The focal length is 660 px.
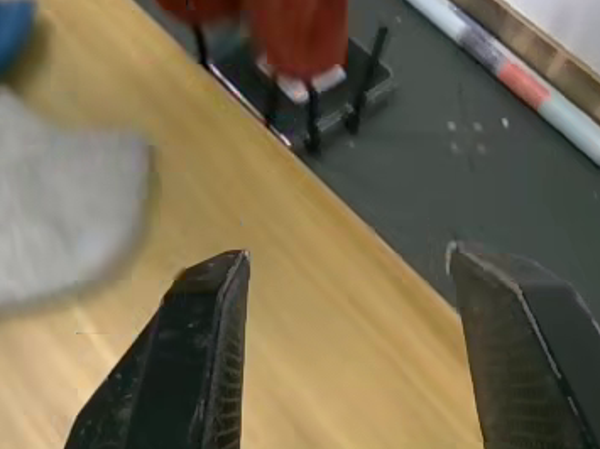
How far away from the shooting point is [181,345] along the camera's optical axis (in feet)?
0.236

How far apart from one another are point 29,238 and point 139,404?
17.3 cm

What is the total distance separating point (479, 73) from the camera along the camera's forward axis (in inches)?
42.51

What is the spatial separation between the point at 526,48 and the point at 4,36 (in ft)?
3.081

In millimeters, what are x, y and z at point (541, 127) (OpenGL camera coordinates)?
(380, 153, -1028)

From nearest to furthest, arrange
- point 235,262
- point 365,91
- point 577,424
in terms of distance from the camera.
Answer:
point 577,424 → point 235,262 → point 365,91

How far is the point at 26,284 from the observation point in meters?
0.214

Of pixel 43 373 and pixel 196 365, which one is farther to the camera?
pixel 43 373

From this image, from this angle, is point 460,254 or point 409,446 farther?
point 409,446

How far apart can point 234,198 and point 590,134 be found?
0.887 m

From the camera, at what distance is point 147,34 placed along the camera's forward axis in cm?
28.0

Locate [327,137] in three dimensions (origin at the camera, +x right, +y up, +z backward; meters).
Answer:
(0.042, 0.134, -1.011)

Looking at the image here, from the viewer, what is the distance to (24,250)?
21.9 cm

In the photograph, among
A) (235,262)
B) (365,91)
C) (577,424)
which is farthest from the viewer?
(365,91)

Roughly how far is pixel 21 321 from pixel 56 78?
4.19 inches

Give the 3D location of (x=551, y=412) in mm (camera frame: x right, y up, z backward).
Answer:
(25, -19, -67)

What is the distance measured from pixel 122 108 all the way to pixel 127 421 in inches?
8.29

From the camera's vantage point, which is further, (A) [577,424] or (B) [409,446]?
(B) [409,446]

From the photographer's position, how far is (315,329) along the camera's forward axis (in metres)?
0.212

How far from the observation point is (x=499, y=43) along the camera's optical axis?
107.1cm

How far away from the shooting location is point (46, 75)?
26.7 centimetres

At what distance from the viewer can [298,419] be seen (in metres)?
0.198

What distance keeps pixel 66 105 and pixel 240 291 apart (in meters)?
0.197
